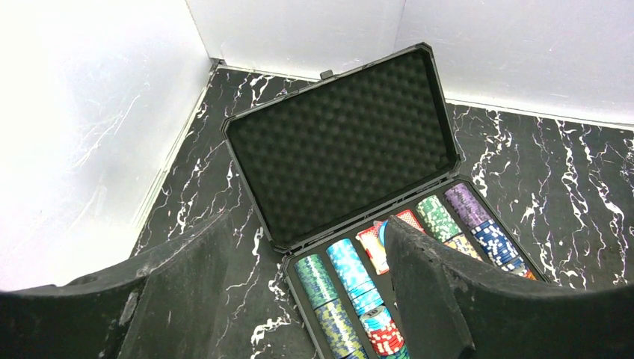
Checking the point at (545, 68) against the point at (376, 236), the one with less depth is the point at (376, 236).
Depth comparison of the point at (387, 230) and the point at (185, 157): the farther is the point at (185, 157).
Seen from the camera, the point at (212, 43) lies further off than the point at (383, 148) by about 191 mm.
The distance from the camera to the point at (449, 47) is 582 mm.
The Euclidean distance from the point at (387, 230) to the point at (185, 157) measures 554 mm.
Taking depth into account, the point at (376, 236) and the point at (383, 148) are 138 mm apart.
